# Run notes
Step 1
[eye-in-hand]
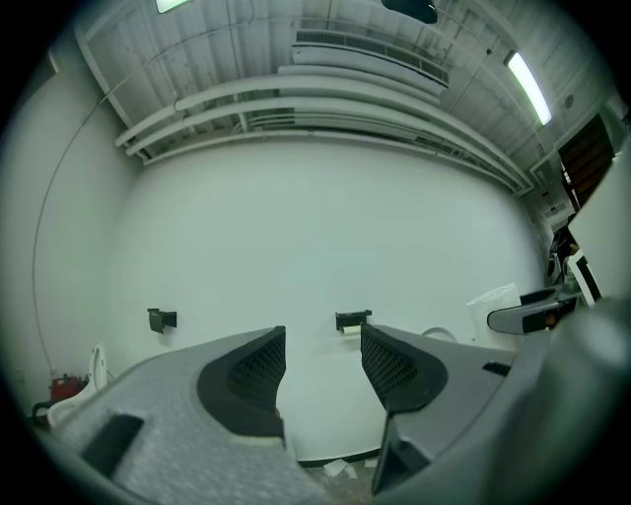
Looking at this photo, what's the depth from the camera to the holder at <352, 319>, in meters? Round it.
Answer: 0.73 m
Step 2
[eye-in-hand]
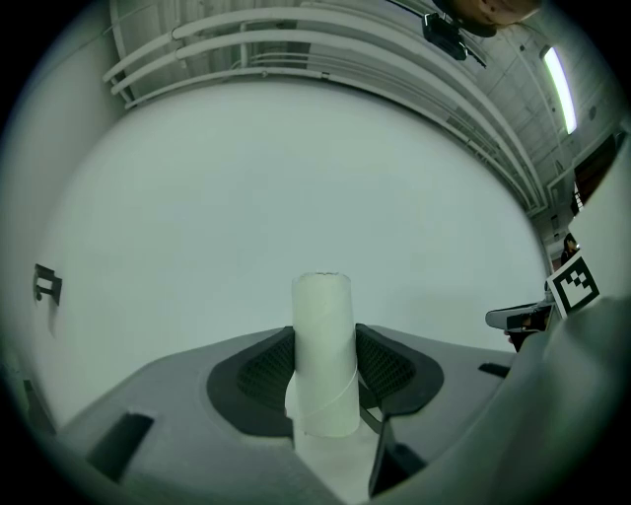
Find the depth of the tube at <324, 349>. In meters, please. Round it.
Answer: 0.08 m
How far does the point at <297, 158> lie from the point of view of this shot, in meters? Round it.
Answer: 0.34 m
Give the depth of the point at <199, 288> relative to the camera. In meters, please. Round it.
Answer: 0.20 m
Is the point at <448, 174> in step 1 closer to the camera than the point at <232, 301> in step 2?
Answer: No
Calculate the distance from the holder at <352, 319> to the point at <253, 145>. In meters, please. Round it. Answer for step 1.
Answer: 1.55 m
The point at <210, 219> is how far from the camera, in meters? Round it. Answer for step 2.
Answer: 0.25 m
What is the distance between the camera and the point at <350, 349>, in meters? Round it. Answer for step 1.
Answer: 0.70 m
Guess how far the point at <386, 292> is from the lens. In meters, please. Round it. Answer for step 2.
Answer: 0.25 m
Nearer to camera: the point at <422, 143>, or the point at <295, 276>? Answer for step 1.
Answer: The point at <295, 276>
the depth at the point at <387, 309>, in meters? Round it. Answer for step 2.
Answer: 0.24 m
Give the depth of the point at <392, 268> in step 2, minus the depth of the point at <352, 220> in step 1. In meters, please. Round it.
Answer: -0.66 m
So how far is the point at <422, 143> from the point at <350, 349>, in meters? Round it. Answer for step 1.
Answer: 2.05 m
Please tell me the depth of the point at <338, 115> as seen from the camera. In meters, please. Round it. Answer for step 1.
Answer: 1.01 m
